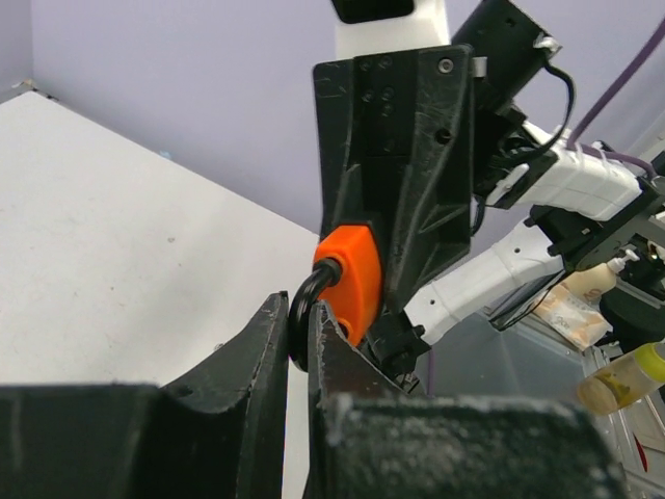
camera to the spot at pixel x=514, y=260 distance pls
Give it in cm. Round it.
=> The depth is 55 cm.
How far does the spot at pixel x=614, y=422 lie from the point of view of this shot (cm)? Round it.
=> Roughly 85 cm.
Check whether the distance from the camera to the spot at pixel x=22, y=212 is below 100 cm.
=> Yes
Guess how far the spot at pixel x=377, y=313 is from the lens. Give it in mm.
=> The depth is 184 mm.
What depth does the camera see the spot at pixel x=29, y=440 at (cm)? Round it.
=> About 3 cm.
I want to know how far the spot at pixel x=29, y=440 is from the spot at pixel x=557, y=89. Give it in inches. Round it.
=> About 32 in.
